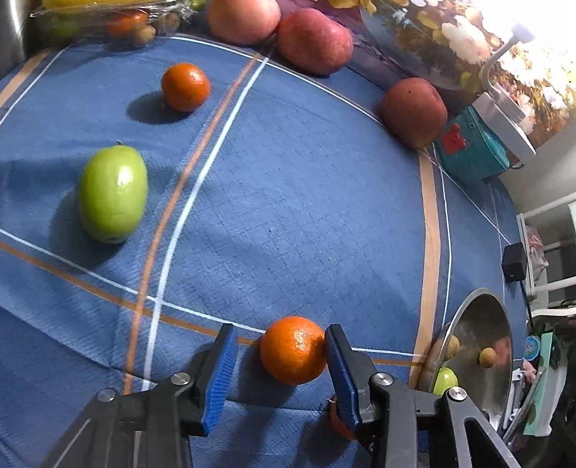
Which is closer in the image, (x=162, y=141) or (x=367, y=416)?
(x=367, y=416)

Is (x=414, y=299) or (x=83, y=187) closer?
(x=83, y=187)

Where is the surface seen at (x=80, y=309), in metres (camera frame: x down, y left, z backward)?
(0.036, 0.108, -0.097)

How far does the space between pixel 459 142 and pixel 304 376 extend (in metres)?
0.33

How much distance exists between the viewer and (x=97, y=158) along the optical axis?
9.5cm

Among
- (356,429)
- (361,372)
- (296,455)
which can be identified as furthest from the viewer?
(296,455)

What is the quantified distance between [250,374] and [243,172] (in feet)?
0.40

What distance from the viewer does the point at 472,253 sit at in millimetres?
261

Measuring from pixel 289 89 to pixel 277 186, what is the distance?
0.10m

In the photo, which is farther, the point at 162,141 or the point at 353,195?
the point at 353,195

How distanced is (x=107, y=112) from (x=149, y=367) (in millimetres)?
168

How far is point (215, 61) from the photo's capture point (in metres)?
0.18

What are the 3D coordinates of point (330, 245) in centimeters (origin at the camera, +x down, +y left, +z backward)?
(0.7, -2.8, -17.1)

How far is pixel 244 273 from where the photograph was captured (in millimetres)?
142

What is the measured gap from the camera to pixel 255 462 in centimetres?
10.7

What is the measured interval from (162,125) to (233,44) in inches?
5.13

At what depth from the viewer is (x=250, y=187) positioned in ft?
0.53

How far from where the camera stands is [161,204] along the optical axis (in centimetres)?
13.4

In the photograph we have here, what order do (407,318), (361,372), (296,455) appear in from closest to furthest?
(361,372) < (296,455) < (407,318)

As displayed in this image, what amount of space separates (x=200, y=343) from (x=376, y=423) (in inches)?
3.78

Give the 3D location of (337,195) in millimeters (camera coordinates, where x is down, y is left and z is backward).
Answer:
(-29, -36, -186)

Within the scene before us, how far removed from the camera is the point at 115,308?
0.11 meters

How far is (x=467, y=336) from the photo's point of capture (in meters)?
0.22
